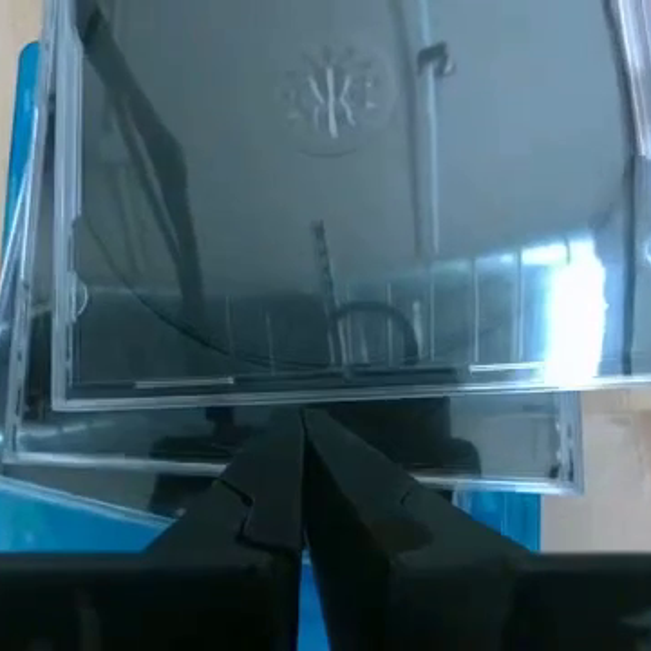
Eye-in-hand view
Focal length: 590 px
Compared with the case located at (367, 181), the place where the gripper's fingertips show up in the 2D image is lower.
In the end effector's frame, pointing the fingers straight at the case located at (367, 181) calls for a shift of 0.014 metres right and 0.043 metres up.
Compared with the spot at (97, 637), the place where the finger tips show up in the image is higher.
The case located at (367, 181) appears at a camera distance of 0.115 metres.
